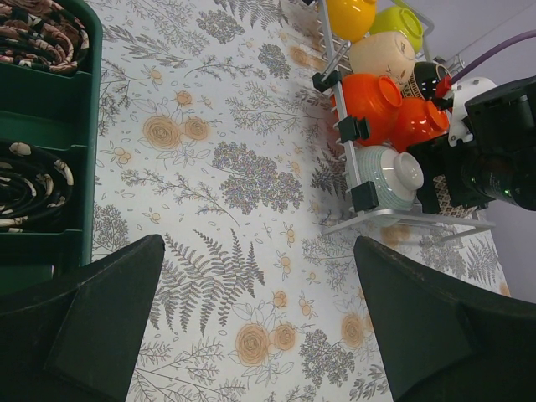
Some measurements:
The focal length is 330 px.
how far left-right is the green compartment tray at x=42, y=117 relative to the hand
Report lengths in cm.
left 18.9cm

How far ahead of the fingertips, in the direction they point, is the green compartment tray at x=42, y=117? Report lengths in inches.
6.1in

